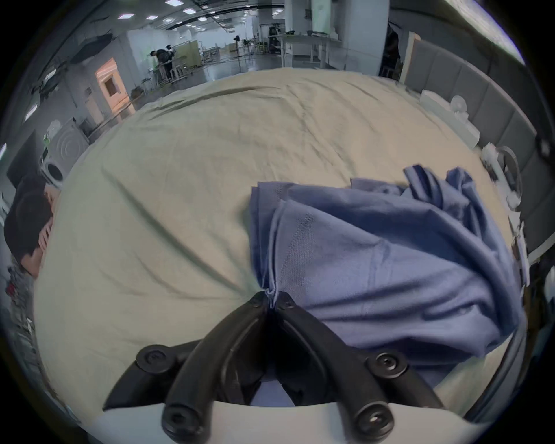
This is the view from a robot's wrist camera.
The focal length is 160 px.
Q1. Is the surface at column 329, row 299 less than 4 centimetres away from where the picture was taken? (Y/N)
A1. N.

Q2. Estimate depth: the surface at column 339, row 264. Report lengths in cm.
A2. Approx. 11.5 centimetres.

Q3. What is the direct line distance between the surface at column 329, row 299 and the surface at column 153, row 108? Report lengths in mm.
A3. Approx. 702 millimetres.

